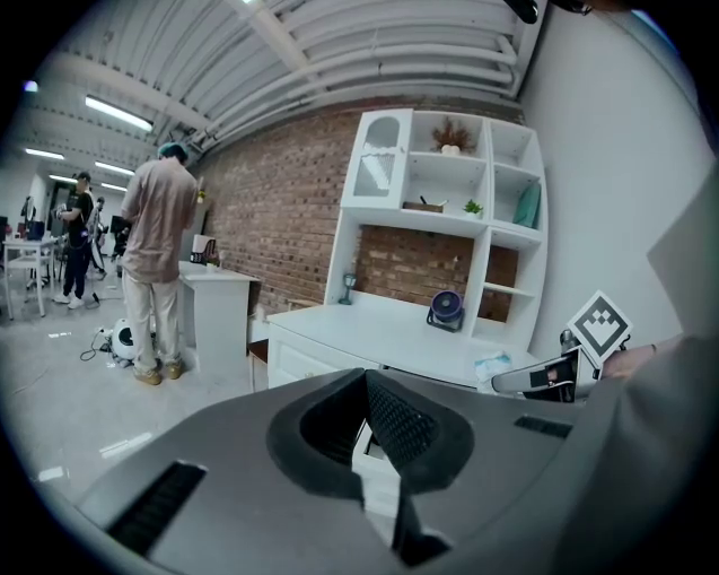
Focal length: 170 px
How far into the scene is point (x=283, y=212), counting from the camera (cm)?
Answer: Point (x=283, y=212) sits about 129.6 centimetres away.
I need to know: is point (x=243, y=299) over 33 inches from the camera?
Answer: yes
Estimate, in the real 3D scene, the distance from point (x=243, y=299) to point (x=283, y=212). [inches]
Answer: 31.5 inches
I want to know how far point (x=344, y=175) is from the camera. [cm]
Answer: I'd estimate 112.2 centimetres.
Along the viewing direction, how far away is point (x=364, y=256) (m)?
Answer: I'd say 1.091 metres.
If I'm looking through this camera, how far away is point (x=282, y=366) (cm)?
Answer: It's about 51.7 centimetres away.
